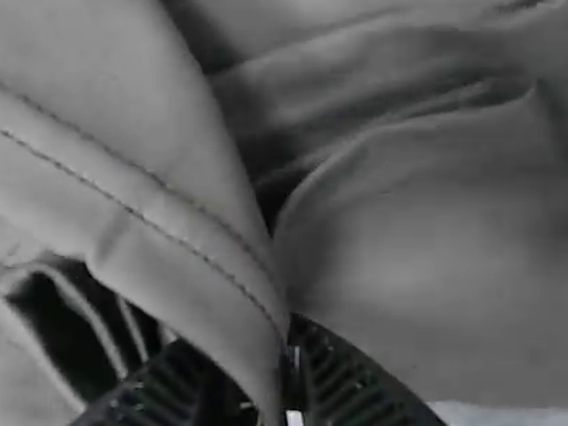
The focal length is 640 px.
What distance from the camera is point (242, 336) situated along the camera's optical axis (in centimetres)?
10.8

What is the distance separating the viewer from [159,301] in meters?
0.105

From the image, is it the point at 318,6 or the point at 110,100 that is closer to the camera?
the point at 110,100

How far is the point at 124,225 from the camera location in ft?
0.352

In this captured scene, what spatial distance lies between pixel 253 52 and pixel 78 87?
4.4 centimetres

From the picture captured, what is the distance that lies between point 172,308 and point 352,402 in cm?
3.3

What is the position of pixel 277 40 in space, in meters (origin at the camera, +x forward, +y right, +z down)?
(0.141, -0.001, -0.038)

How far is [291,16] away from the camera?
0.140 m

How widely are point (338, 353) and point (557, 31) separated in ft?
0.262

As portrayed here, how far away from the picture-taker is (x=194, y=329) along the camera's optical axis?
0.105m

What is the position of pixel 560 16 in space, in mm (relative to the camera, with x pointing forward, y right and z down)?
(130, 55, -39)

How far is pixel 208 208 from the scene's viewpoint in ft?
0.362

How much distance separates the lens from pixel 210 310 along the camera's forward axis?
107 mm

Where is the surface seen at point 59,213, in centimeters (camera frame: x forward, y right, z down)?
(10.9, -3.8, 0.0)

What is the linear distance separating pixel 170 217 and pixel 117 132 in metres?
0.018

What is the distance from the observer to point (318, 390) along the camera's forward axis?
10.0cm

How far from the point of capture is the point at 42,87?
0.112 metres

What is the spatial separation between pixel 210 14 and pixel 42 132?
0.167 feet

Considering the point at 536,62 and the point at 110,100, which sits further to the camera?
the point at 536,62
